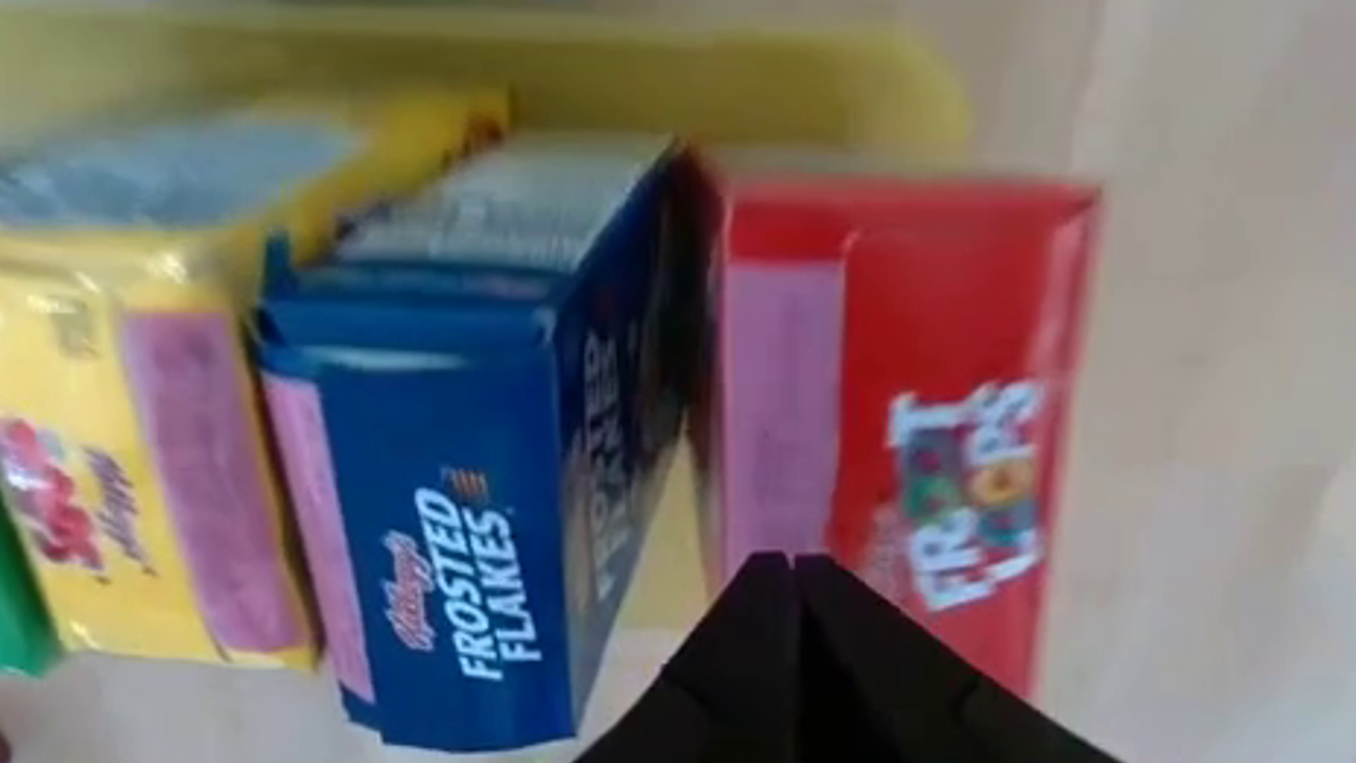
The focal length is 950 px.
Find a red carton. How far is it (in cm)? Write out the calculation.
Position in the image: (898, 282)
Edge pixels: (709, 394), (1062, 441)
Apparent size = √((1062 − 709)² + (441 − 394)²) = 356 px
True size ≈ 4.4 cm
Distance from the camera = focal length × true size ÷ apparent size = 950 × 4.4 ÷ 356 = 11.7 cm
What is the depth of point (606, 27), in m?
0.219
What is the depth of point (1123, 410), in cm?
26.0
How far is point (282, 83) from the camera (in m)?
0.226
